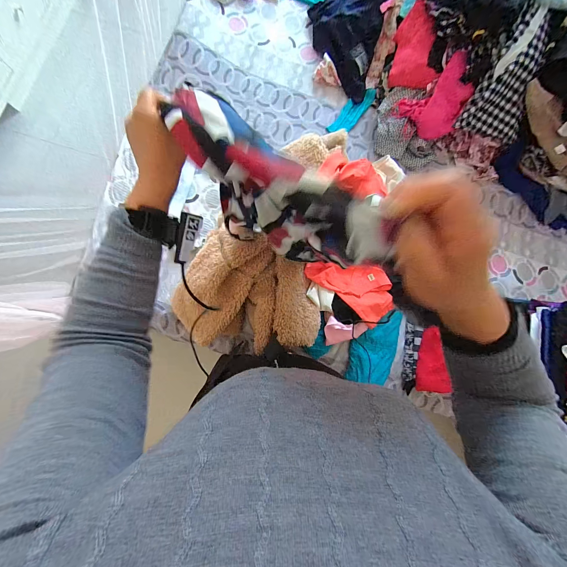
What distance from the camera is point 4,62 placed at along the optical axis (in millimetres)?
1238

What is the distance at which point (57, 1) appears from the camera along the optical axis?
140.1 centimetres

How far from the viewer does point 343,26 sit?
3.080ft

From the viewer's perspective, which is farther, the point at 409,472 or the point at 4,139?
the point at 4,139

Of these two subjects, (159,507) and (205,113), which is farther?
(205,113)

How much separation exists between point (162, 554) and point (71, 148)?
7.191 ft

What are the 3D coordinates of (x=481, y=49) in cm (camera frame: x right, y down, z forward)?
(61.9, -73.2, 82.1)

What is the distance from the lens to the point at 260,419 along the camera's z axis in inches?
7.77

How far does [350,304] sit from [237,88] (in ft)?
2.894

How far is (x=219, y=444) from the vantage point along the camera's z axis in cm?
18.2

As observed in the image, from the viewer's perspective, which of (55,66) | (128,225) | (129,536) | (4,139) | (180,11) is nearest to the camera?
(129,536)

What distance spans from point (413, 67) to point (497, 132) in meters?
0.372

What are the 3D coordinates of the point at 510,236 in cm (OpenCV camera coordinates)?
(85.1, -17.8, 98.4)

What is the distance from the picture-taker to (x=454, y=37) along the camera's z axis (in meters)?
0.846

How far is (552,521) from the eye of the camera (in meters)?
0.187

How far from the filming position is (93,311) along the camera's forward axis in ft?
0.931

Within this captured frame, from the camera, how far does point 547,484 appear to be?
20.6 centimetres

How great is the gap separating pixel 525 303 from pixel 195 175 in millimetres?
1148

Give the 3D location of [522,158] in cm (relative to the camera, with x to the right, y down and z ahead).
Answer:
(87.2, -45.5, 95.6)

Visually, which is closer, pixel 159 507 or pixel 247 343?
pixel 159 507

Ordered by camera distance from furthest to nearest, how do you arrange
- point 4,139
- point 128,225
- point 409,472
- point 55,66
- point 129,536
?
1. point 55,66
2. point 4,139
3. point 128,225
4. point 409,472
5. point 129,536

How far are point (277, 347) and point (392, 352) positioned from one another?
394 millimetres

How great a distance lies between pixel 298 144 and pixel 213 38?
0.561 m
